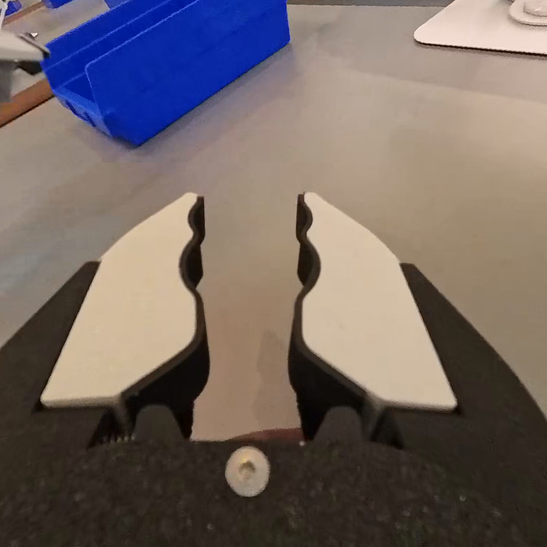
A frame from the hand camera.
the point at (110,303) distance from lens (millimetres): 80
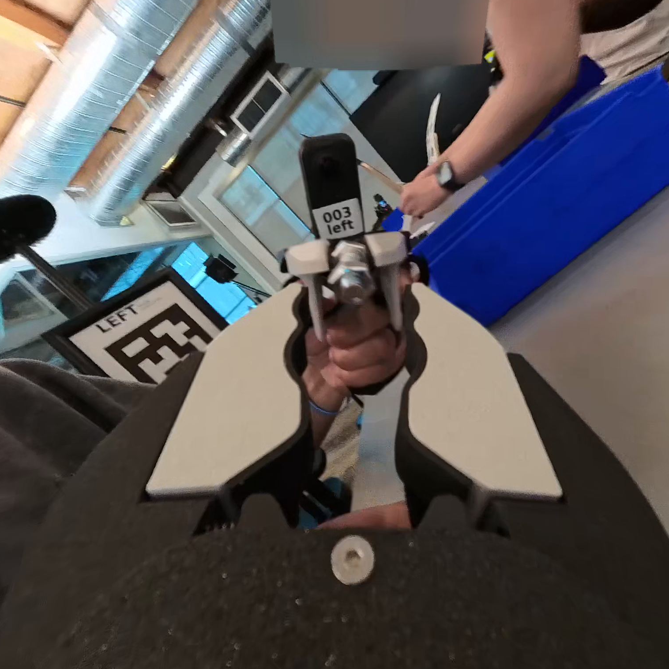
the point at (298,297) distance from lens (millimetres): 115
